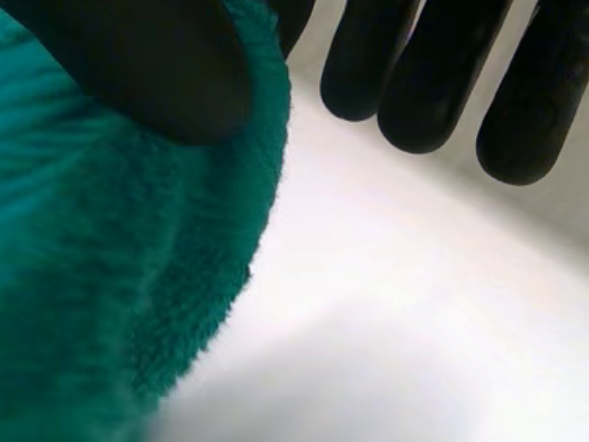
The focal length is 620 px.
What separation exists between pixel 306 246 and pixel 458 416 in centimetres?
14.3

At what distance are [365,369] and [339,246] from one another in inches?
4.66

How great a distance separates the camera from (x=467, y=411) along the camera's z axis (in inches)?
12.90

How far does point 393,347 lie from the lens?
35.2 cm

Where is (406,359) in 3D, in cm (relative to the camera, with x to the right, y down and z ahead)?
(6.2, 7.6, 34.6)

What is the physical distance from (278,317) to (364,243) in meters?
0.133

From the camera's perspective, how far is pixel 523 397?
359 mm

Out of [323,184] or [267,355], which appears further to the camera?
[323,184]

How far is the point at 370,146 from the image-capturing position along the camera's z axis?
0.647 metres

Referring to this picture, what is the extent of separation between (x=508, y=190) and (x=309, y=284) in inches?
13.52

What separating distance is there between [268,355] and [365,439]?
0.194 ft

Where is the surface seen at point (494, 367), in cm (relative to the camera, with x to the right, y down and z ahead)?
(12.1, 8.8, 37.5)

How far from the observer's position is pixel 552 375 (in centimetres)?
39.1

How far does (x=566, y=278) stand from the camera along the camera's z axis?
0.547 m

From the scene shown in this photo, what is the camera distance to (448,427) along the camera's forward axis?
0.312 meters

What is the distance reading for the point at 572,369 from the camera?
1.342 feet

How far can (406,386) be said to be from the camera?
0.327 meters

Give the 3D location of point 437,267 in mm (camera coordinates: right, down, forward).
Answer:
(107, 34, 461)

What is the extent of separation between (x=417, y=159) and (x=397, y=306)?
317mm
